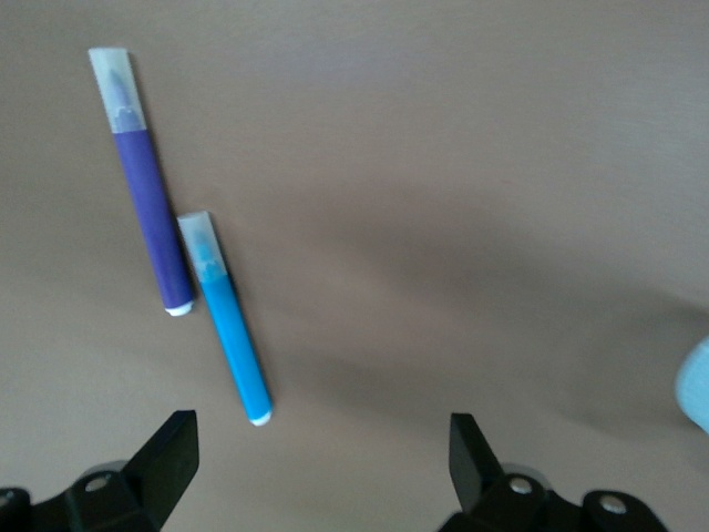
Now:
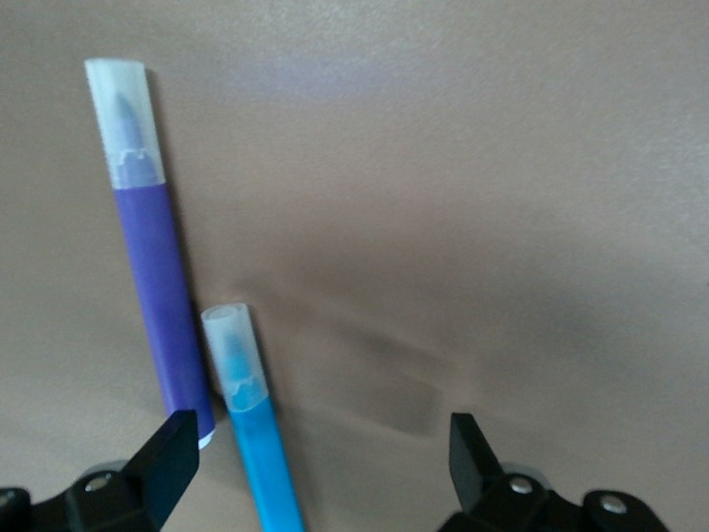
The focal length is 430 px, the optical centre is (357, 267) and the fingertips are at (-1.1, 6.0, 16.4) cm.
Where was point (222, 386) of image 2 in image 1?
[194, 265]
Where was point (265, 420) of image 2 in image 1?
[226, 291]
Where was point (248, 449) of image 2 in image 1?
[215, 310]
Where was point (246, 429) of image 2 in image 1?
[212, 295]
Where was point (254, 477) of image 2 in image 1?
[222, 334]
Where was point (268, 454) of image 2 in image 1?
[231, 318]
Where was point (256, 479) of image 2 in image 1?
[224, 336]
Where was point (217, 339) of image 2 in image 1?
[188, 233]
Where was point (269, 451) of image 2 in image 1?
[231, 316]
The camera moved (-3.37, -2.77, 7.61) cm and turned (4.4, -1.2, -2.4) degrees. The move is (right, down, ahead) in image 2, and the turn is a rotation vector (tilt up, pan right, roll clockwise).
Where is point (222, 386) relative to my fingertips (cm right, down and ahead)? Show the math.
In image 1: (194, 265)
Lens distortion: small
Corrected for the turn = (194, 265) rotated by (-4.4, 1.2, 2.4) degrees = (203, 291)
Parallax in y = 291 - 386 = -95 px
Pixels from centre = 291 - 267 = 24 px
Depth = (focal length * move down - pixels from centre * move ahead) / parallax = (430 * (-2.77) - 24 * 7.61) / (-95) = (-1191.1 - 182.64) / (-95) = -1373.74 / (-95) = 14.5 cm
Right of the camera = (x - centre x) * depth / focal length = (222 - 357) * 14.5 / 430 = -4.6 cm
Down from the camera = (y - centre y) * depth / focal length = (386 - 267) * 14.5 / 430 = 4.0 cm
Offset = (right, down, depth) - fingertips = (-4.6, 4.0, 14.5) - (-1.1, 6.0, 16.4) = (-3.5, -2.0, -1.9) cm
Between the fingers? no
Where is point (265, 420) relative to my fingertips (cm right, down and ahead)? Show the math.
In image 1: (226, 291)
Lens distortion: small
Corrected for the turn = (226, 291) rotated by (-4.4, 1.2, 2.4) degrees = (233, 319)
Parallax in y = 319 - 420 = -101 px
Pixels from centre = 319 - 267 = 52 px
Depth = (focal length * move down - pixels from centre * move ahead) / parallax = (430 * (-2.77) - 52 * 7.61) / (-101) = (-1191.1 - 395.72) / (-101) = -1586.82 / (-101) = 15.7 cm
Right of the camera = (x - centre x) * depth / focal length = (265 - 357) * 15.7 / 430 = -3.4 cm
Down from the camera = (y - centre y) * depth / focal length = (420 - 267) * 15.7 / 430 = 5.6 cm
Offset = (right, down, depth) - fingertips = (-3.4, 5.6, 15.7) - (-1.1, 6.0, 16.4) = (-2.3, -0.4, -0.7) cm
Between the fingers? maybe
